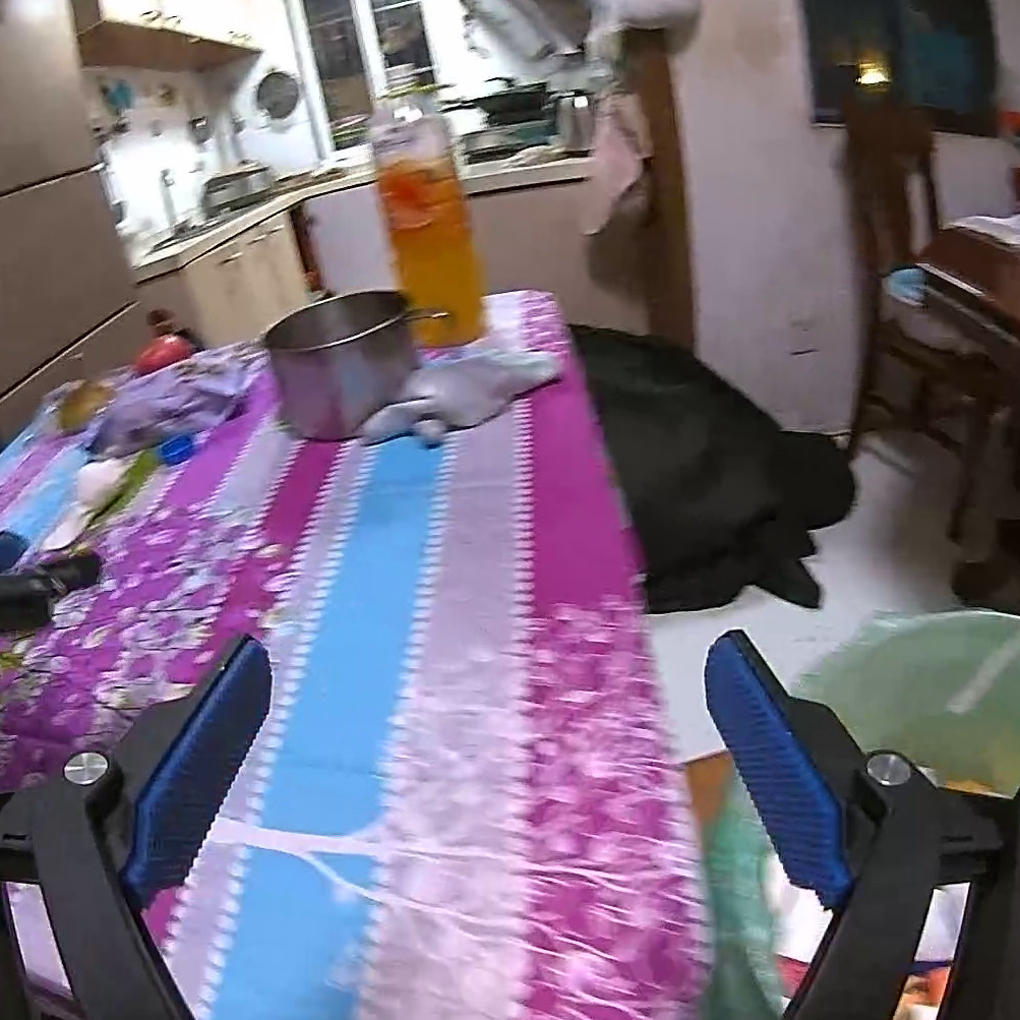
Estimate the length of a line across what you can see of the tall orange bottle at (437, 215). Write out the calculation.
Real size ≈ 8.1 cm
Opposite edges: (387, 227), (467, 209)
Apparent size = √((467 - 387)² + (227 - 209)²) = 82 px
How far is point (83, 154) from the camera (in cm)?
103.2
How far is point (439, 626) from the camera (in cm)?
32.0
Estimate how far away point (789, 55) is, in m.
1.11
